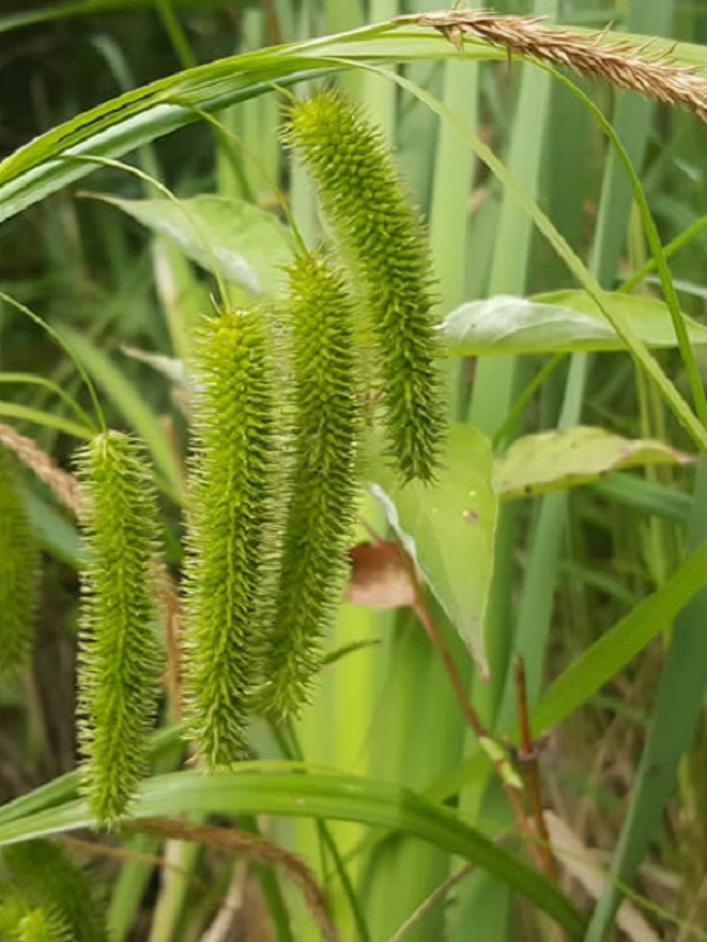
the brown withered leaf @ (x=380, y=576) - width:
1.0 centimeters.
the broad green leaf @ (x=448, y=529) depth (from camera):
26.5 centimeters.
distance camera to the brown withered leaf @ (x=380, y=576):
31.5 centimeters.
